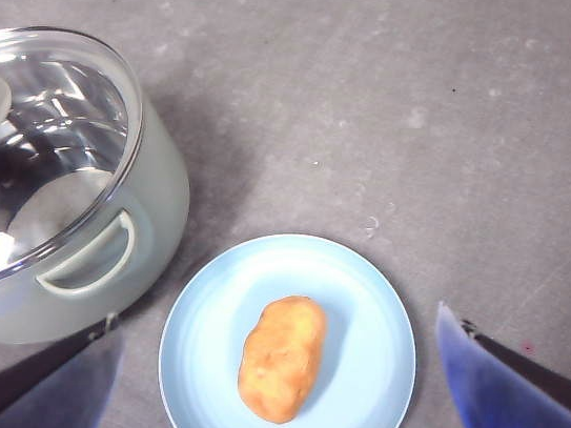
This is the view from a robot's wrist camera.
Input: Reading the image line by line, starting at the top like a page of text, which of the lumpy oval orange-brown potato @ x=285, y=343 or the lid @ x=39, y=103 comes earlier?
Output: the lid
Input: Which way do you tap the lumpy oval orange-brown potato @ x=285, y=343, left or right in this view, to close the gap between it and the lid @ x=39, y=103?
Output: left
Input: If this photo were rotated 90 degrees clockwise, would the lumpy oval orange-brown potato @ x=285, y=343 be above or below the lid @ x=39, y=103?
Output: below
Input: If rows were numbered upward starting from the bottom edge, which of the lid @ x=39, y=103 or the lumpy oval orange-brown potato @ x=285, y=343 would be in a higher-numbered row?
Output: the lid
